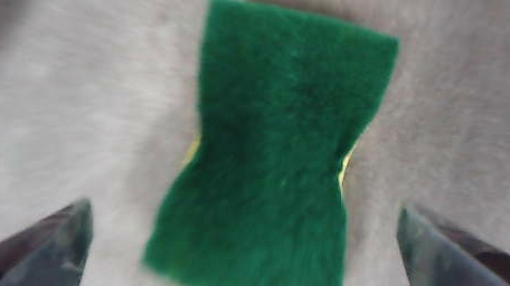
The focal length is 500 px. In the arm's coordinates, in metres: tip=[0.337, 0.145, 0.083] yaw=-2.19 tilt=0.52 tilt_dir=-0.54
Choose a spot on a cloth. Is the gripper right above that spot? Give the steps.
Cloth: at (277, 156)
Spot straight below the gripper: (248, 207)
Gap right in the picture ≈ 0.010 m
Gap up in the picture ≈ 0.017 m
Picture right, in the arm's axes = (cos(yaw), sin(yaw)) = (cos(-2.19), sin(-2.19)) = (-0.580, -0.814)
Picture up, in the arm's axes = (-sin(yaw), cos(yaw)) = (0.814, -0.580)
Move = gap right · picture right + gap up · picture up = 0.010 · (-0.580, -0.814) + 0.017 · (0.814, -0.580) = (0.008, -0.018) m
Target = tip + move = (0.337, 0.145) + (0.008, -0.018) = (0.345, 0.127) m
Length of the move = √(0.008² + (-0.018)²) = 0.01970 m
Lined up (within 0.02 m)? 0.01970 < 0.02, so yes
